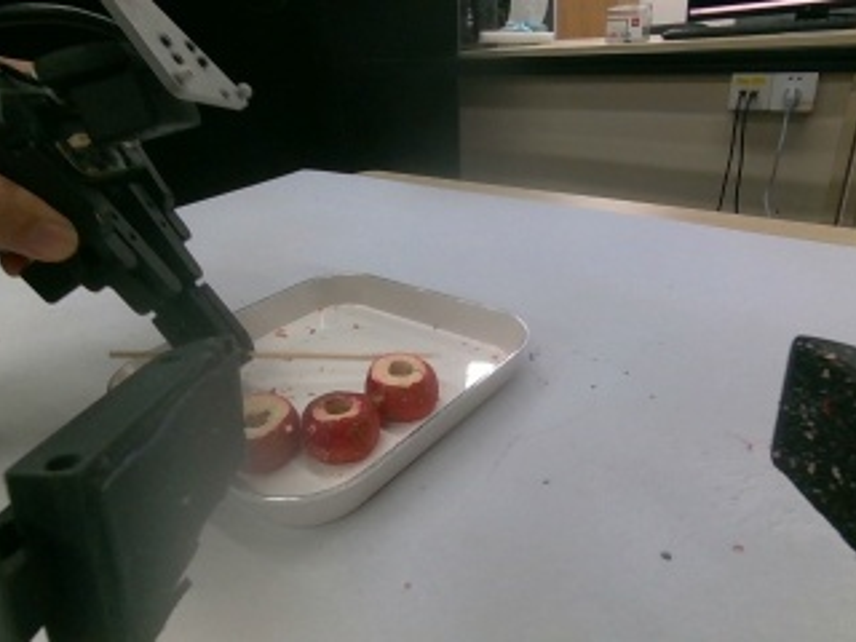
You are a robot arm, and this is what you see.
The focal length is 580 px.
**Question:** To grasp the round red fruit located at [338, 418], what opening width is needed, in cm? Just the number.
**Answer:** 3

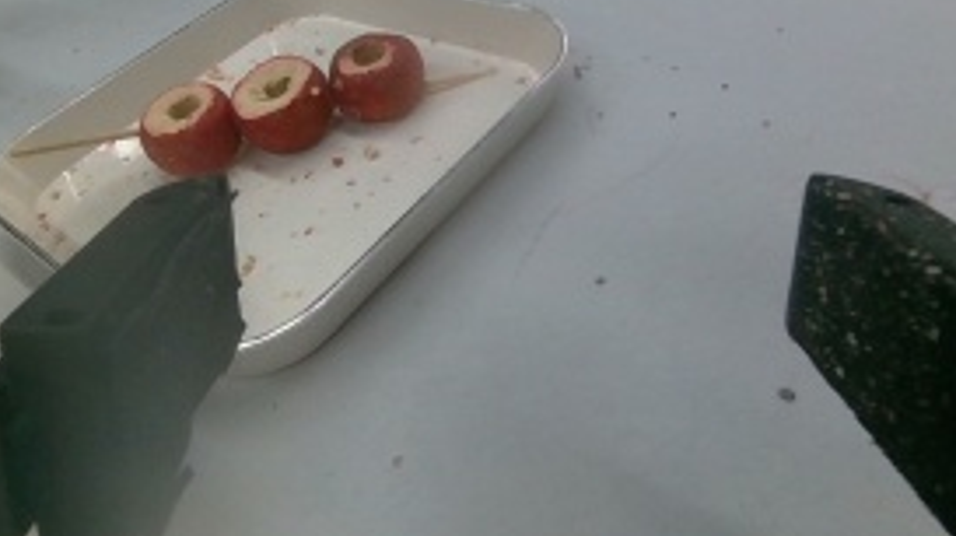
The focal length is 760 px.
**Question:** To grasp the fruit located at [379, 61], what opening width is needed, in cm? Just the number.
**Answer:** 3

